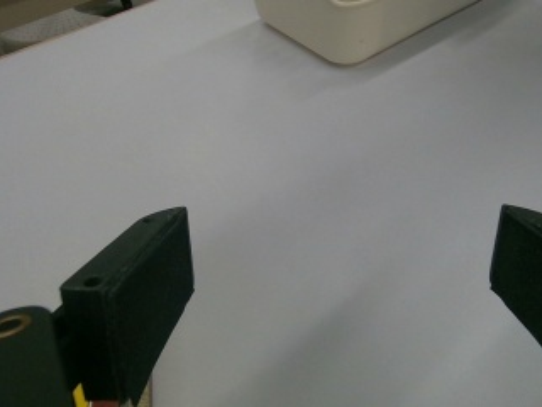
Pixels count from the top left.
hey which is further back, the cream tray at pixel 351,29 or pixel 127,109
Pixel 127,109, by depth.

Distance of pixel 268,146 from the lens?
That's 0.231 m.

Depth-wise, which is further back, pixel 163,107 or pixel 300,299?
It's pixel 163,107.

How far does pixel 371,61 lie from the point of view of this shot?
Estimated at 0.272 m.

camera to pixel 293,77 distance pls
About 0.275 m from the camera.

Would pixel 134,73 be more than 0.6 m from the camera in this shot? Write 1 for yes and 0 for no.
0

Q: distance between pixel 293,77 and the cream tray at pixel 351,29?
0.054 m or so.

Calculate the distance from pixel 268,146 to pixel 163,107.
It comes to 0.095 m.

